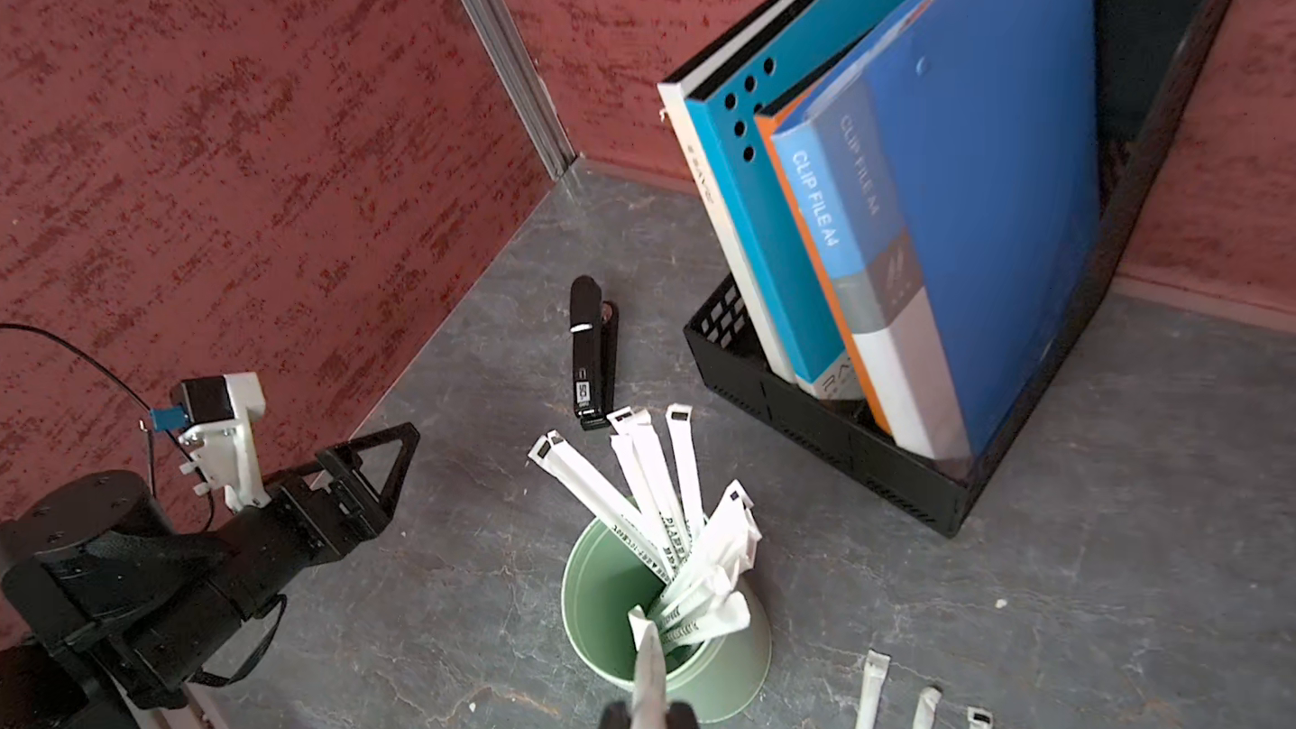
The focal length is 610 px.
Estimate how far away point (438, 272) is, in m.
0.812
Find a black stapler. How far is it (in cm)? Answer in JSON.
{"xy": [592, 353], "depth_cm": 60.8}
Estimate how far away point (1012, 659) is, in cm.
41.4
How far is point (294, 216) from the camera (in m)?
0.646
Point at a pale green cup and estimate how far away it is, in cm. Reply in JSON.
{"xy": [722, 678], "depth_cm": 39.5}
